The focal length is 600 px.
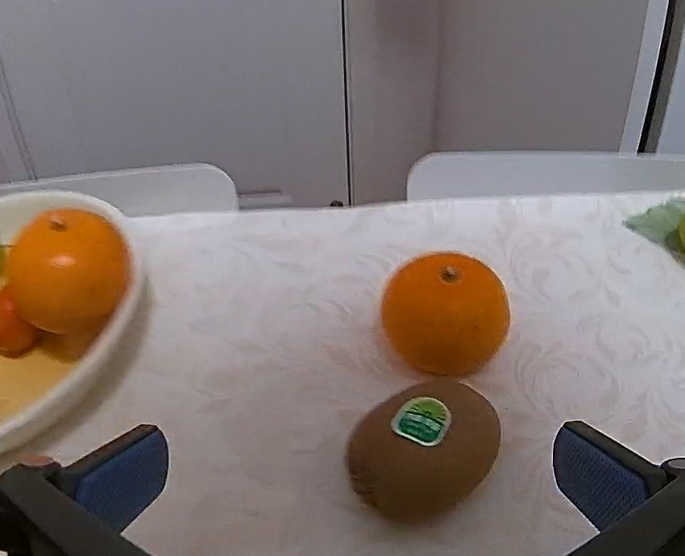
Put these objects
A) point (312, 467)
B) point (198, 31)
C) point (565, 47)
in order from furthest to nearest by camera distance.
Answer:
1. point (198, 31)
2. point (565, 47)
3. point (312, 467)

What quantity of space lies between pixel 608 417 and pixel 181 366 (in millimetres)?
198

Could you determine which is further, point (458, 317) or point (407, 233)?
point (407, 233)

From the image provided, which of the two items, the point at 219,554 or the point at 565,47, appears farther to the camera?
the point at 565,47

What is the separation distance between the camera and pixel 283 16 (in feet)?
3.61

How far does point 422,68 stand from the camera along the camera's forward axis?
1.18 metres

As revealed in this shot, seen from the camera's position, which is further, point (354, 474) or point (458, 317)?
point (458, 317)

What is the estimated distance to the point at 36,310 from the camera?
0.24 m

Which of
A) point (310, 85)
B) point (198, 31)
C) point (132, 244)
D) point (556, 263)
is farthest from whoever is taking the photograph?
point (310, 85)

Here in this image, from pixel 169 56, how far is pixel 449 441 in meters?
1.14

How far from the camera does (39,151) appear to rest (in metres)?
1.26

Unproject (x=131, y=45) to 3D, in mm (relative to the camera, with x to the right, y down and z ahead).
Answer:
(-436, -479, 1121)

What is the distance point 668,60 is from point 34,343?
1.516ft

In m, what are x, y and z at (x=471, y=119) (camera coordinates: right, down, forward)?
(0.209, -0.261, 0.949)

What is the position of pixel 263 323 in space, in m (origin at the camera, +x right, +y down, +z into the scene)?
(-0.039, 0.023, 0.298)

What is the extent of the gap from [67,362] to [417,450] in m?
0.18

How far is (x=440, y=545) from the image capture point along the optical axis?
0.20 m

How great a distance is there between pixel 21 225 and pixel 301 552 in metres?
0.27

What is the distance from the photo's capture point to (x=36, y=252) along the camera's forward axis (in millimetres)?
236

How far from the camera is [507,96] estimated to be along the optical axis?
2.390 ft

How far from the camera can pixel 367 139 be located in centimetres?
129.1

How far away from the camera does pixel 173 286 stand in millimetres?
320

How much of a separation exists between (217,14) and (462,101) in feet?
1.68
